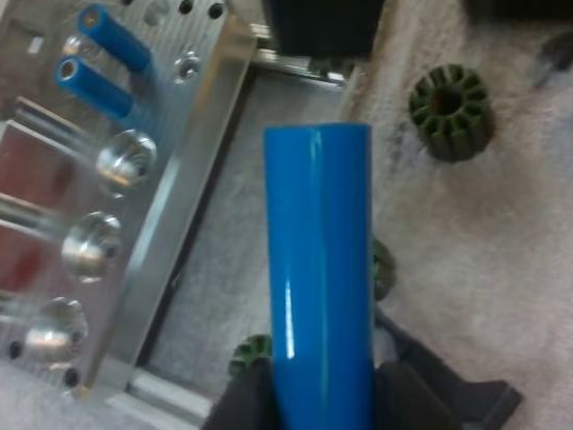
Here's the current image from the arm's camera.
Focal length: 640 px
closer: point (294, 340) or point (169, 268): Point (294, 340)
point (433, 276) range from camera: 344 millimeters
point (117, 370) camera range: 363 millimeters
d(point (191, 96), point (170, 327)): 141 millimeters
